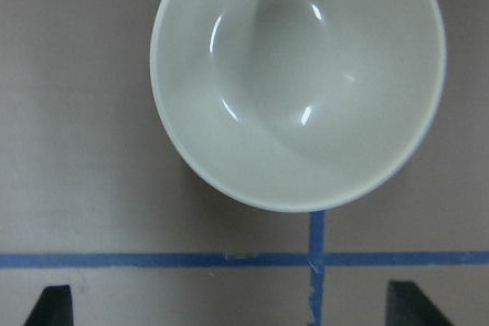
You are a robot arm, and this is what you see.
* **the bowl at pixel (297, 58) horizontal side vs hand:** Right.
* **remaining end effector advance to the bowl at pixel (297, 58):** 178 millimetres.
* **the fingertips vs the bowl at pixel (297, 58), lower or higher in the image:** Lower.
